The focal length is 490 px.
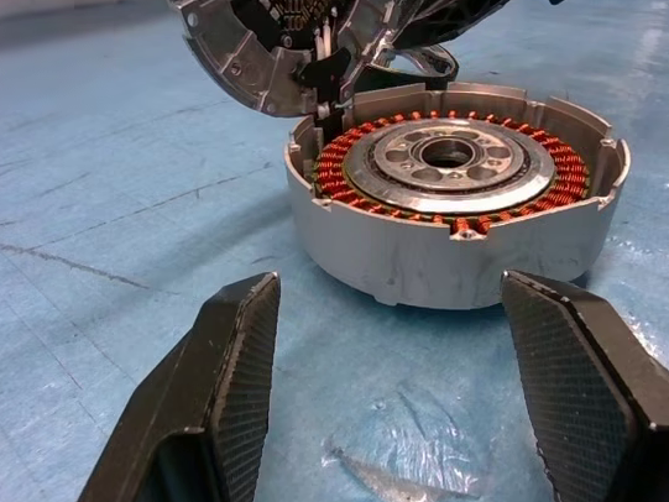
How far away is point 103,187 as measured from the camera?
200mm

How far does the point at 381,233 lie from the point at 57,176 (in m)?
0.17

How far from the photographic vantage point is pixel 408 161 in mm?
139

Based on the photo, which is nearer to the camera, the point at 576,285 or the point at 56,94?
the point at 576,285

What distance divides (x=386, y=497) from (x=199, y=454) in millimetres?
44

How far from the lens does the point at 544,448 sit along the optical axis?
0.09 meters

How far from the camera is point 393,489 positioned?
0.304ft

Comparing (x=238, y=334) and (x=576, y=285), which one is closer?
(x=238, y=334)

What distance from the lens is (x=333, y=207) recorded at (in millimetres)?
115

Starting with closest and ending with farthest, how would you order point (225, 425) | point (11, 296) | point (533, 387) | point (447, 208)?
point (225, 425), point (533, 387), point (447, 208), point (11, 296)

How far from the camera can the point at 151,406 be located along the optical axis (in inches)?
2.62

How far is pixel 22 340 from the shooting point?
0.431ft

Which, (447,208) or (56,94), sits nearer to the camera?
(447,208)

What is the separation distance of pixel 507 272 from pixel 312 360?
0.05m

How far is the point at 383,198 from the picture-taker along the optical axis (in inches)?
5.00

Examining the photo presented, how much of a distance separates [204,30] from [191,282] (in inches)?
2.75

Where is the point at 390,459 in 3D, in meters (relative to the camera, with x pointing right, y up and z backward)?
(0.011, -0.042, -0.097)

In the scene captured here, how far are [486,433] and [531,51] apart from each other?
0.30m

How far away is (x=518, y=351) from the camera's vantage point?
108 mm

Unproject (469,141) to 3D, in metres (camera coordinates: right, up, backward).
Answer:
(0.042, 0.034, -0.148)

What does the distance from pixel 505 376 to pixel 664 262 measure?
0.07m

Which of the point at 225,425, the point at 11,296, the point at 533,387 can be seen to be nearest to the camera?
the point at 225,425

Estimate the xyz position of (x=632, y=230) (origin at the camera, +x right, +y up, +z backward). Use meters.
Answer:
(0.097, 0.007, -0.153)
